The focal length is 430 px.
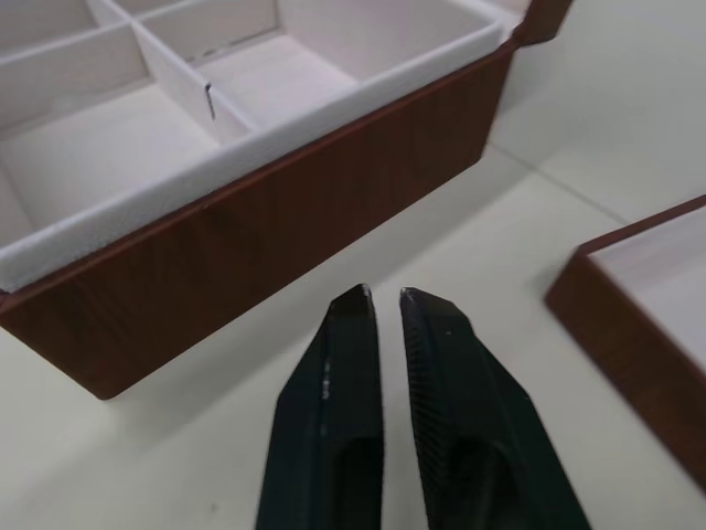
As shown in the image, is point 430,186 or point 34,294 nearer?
point 34,294

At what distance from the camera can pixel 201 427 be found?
4.72 inches

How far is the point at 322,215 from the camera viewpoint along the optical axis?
0.138 meters

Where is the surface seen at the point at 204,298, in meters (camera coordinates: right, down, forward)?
(-0.043, 0.010, 0.125)

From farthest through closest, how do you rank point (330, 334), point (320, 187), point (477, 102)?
point (477, 102), point (320, 187), point (330, 334)

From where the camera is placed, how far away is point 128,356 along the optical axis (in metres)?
0.119

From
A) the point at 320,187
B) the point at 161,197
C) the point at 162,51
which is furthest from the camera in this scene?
the point at 162,51

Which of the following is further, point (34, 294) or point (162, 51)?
point (162, 51)

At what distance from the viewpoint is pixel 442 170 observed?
0.561ft

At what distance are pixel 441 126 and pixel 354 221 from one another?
1.77 inches

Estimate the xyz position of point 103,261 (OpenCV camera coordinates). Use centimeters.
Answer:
(-5.7, 0.0, 9.8)

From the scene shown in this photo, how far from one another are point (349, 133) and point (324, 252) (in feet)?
0.148

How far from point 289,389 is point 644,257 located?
0.132 meters

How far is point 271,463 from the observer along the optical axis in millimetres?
58

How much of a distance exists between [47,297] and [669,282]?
185 mm

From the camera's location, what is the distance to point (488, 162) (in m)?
0.192

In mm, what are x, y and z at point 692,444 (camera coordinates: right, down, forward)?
(88, 46, 109)

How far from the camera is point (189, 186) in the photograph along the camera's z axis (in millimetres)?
103

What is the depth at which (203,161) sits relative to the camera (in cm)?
10.3

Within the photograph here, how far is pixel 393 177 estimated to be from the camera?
0.493 feet

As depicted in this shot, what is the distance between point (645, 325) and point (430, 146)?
0.087m

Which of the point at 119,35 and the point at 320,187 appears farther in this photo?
the point at 119,35

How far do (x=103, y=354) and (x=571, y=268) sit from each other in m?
0.134
